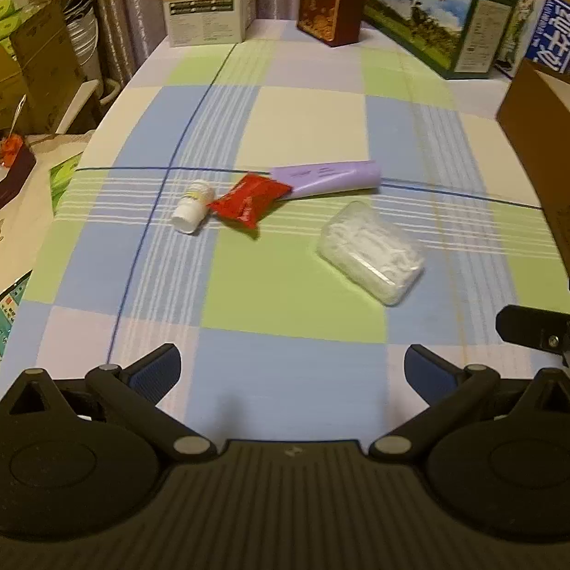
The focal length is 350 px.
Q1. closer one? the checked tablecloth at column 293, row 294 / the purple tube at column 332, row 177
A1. checked tablecloth

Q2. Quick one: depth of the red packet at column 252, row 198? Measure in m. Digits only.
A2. 0.297

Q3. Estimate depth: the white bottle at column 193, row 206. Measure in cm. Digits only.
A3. 29.4

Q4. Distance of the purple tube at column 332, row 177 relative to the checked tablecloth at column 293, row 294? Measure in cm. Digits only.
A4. 12.6

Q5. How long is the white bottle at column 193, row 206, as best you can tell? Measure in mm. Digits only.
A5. 52

